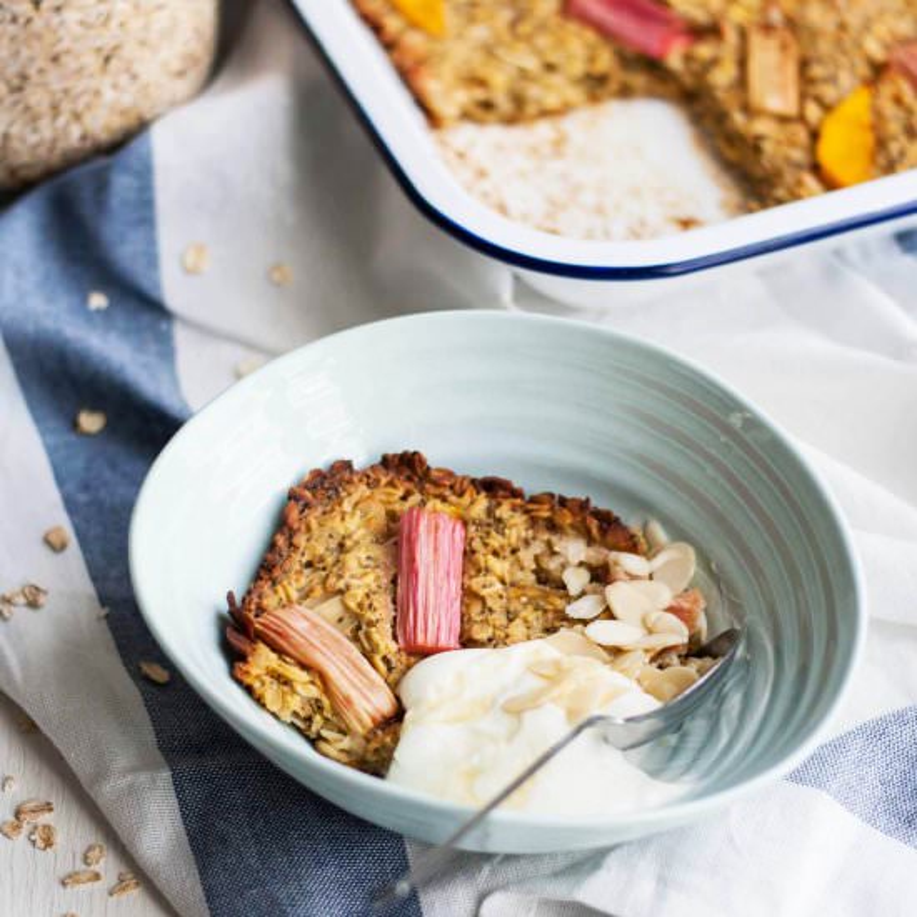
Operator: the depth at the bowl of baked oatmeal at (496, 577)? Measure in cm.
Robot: approx. 55.1 centimeters
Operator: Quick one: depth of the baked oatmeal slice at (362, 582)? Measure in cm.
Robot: approx. 54.6 centimeters
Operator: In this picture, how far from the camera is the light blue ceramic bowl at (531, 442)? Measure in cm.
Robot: approx. 59.0 centimeters
